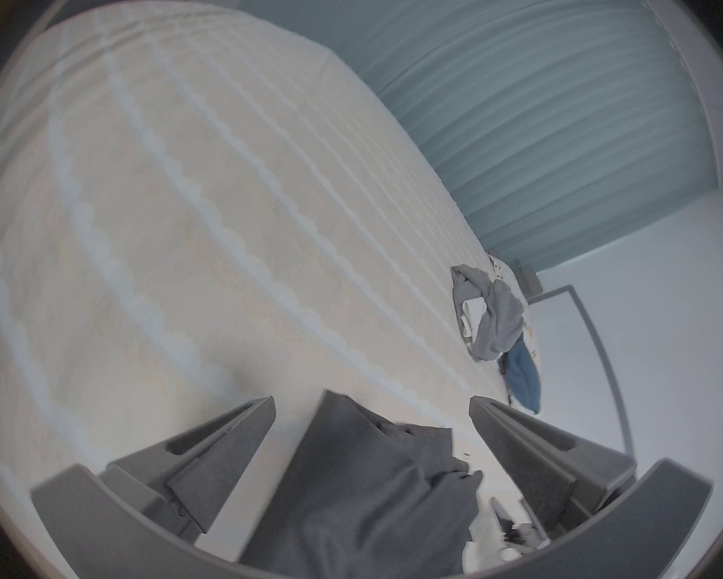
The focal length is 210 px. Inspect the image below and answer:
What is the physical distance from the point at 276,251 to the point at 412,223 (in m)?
0.315

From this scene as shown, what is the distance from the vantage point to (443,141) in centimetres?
111.4

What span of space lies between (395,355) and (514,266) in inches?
66.79

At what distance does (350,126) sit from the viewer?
392 mm

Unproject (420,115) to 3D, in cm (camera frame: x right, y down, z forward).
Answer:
(34.9, -107.6, 105.8)

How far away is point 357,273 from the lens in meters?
0.231

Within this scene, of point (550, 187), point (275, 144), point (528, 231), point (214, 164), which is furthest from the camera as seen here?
point (528, 231)

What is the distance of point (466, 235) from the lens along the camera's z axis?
0.854 meters

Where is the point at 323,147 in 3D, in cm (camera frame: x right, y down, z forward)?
(-5.8, -21.0, 27.9)

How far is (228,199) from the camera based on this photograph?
0.495 ft

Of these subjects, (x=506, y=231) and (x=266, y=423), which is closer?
(x=266, y=423)

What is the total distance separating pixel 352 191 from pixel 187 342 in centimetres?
26.8

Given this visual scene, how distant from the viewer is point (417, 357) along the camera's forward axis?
0.253 m

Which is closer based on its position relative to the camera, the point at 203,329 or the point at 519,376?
the point at 203,329

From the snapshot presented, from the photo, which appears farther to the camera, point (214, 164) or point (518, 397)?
point (518, 397)

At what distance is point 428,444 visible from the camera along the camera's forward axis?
0.193 meters

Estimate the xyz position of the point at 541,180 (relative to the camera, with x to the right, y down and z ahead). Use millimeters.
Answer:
(1134, -711, 996)

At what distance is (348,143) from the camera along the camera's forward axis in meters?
0.347

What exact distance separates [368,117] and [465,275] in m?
0.541

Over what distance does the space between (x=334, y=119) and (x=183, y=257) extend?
399 millimetres

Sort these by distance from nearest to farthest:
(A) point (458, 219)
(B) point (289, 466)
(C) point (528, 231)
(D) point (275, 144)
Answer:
(B) point (289, 466)
(D) point (275, 144)
(A) point (458, 219)
(C) point (528, 231)

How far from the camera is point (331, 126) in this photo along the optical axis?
330 mm

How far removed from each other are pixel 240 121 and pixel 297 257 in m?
0.180
